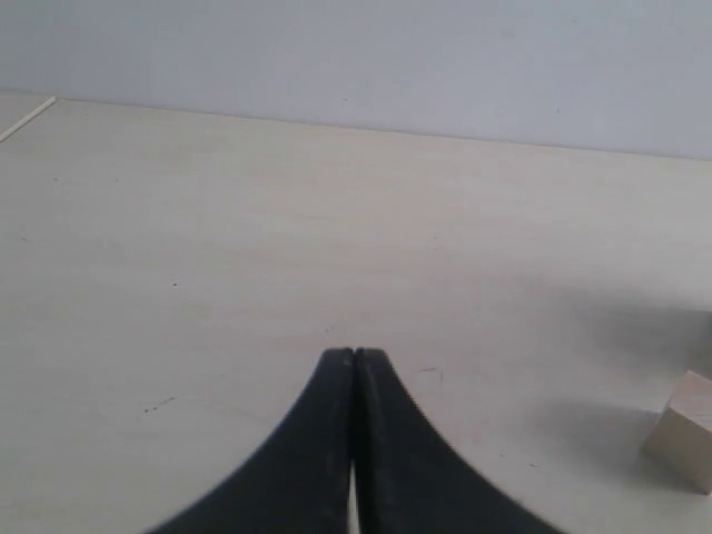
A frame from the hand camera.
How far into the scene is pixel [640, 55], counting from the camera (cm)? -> Approx. 62.2cm.
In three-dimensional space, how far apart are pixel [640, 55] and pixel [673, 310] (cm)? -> Approx. 33.2cm.
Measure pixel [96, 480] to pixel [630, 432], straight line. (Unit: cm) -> Approx. 30.6cm.
